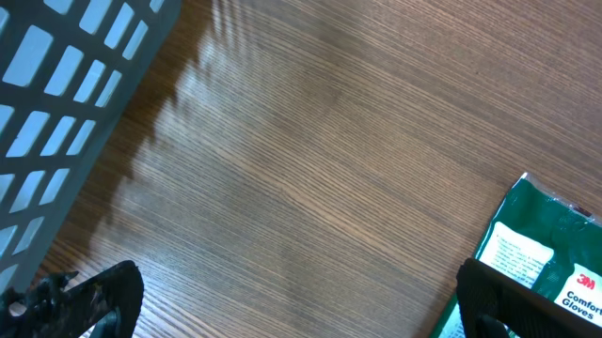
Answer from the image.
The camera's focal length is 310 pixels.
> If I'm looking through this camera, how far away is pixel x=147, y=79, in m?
approximately 0.25 m
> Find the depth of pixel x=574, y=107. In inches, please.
approximately 10 in
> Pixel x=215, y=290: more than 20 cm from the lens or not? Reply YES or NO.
YES
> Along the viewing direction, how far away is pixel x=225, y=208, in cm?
approximately 26 cm
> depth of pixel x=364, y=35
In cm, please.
approximately 26 cm
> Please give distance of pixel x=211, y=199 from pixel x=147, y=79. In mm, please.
approximately 114 mm
